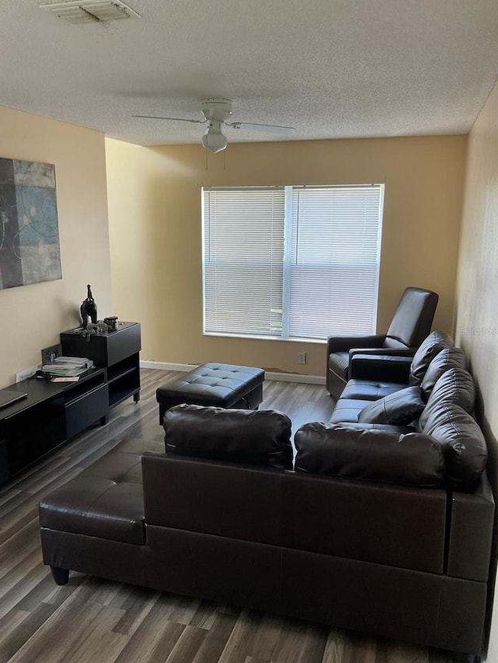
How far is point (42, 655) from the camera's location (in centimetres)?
203

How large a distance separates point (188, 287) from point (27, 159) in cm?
230

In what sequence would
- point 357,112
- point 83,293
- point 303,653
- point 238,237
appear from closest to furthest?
point 303,653
point 357,112
point 83,293
point 238,237

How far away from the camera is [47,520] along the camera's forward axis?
2365mm

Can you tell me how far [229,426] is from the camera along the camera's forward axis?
6.88 feet

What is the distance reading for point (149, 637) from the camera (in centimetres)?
213

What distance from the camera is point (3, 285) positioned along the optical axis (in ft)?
12.0

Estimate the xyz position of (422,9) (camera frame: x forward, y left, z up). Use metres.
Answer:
(1.92, -0.64, 1.19)

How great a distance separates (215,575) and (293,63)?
94.8 inches

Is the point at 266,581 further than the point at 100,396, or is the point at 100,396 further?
the point at 100,396

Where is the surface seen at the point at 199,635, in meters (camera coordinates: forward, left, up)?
(2.14, 0.20, -1.24)

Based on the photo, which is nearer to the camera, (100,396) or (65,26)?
(65,26)

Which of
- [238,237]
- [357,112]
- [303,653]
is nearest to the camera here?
[303,653]

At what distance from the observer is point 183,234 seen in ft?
18.7

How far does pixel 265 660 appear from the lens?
2.01 m

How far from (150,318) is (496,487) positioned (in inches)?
181

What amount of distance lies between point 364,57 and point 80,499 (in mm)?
2453

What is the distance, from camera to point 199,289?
5784 mm

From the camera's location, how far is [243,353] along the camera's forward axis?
18.9 ft

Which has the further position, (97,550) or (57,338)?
(57,338)

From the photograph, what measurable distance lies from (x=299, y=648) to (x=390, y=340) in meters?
3.14

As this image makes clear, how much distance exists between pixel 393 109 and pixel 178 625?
3.39m

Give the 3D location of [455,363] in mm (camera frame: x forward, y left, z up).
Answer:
(2983, -1176, -183)
